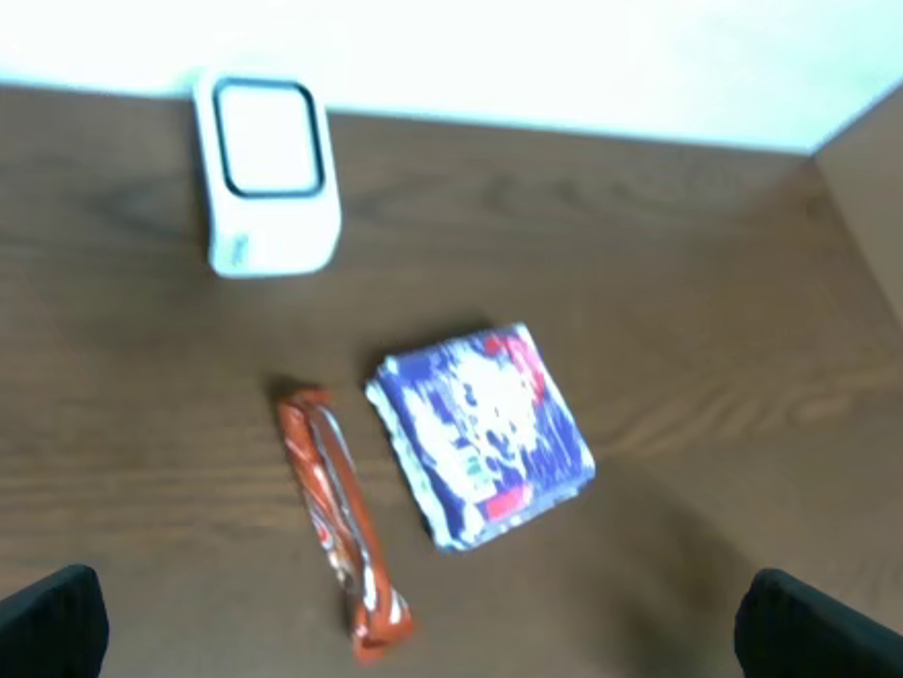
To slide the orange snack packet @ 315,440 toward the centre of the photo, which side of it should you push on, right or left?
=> left
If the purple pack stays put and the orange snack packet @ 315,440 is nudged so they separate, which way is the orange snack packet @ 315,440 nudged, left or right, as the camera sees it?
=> left
